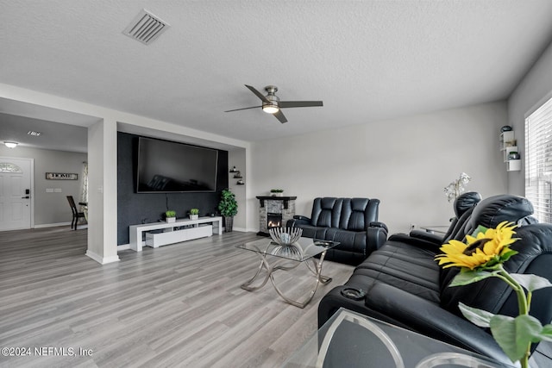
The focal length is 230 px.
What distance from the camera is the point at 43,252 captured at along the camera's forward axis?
4.29 m

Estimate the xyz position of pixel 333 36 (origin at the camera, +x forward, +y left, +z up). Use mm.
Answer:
(1969, -485, 1247)

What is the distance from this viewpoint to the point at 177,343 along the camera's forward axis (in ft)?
5.83

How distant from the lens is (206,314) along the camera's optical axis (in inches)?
85.0

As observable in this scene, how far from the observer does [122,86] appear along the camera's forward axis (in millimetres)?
2867

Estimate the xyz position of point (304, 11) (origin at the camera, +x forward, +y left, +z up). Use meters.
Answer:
(1.70, -0.20, 1.26)

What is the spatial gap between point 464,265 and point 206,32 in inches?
87.3

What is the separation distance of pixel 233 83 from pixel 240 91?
24cm

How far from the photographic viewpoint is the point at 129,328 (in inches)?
77.2

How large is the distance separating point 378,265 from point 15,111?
5037 mm

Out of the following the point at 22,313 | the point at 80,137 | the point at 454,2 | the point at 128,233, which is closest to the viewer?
the point at 454,2

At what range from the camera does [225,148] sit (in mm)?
6461

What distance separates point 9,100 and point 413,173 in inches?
232

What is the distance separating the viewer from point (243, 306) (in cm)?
231

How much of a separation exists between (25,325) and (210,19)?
3003 mm

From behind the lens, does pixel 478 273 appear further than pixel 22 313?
No

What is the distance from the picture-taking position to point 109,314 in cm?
217

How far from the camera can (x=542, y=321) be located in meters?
1.00

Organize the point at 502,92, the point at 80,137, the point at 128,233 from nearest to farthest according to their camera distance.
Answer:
the point at 502,92 < the point at 128,233 < the point at 80,137

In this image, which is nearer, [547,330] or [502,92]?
[547,330]

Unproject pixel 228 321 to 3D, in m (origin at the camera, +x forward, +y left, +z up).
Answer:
(2.05, 0.42, -1.22)

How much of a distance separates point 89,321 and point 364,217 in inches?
151

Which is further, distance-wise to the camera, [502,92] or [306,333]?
[502,92]
